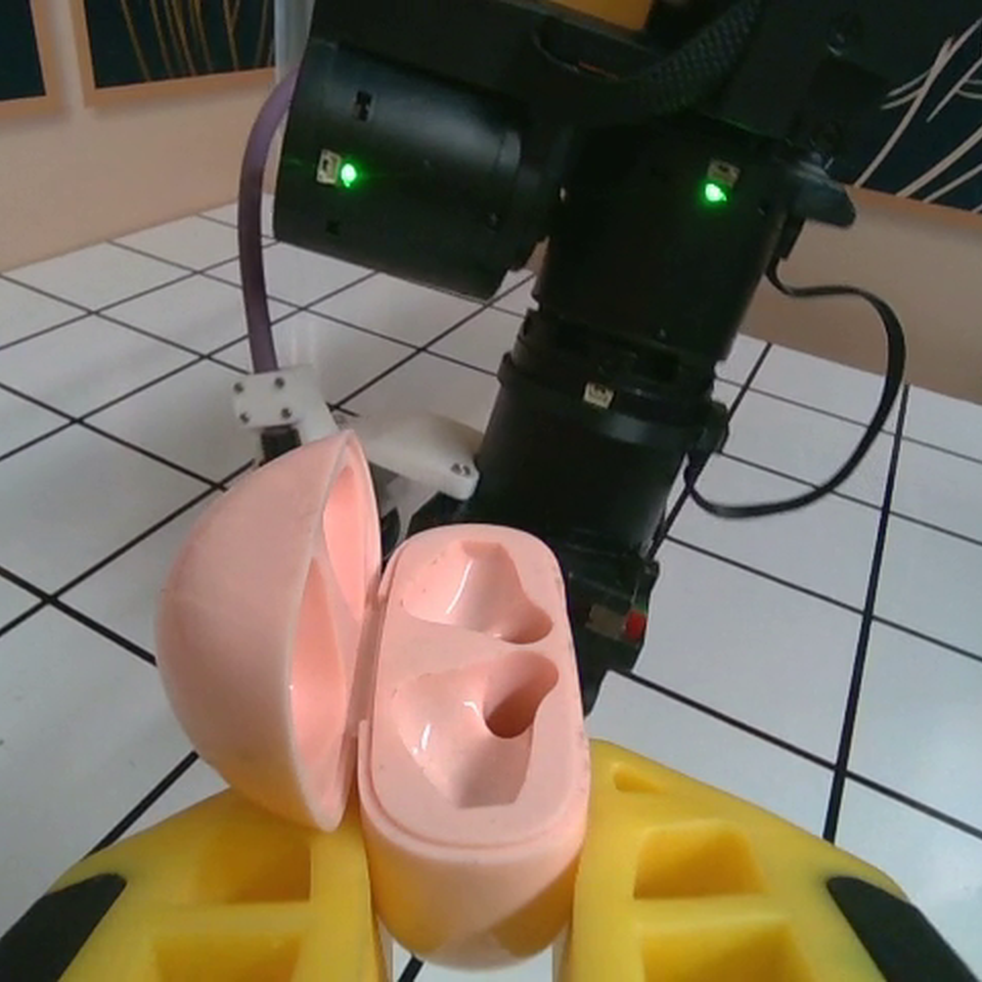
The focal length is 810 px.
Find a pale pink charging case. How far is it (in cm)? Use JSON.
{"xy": [426, 684], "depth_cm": 7.8}
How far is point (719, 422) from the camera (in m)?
0.220
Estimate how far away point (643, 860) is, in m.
0.069
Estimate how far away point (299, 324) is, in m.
0.564
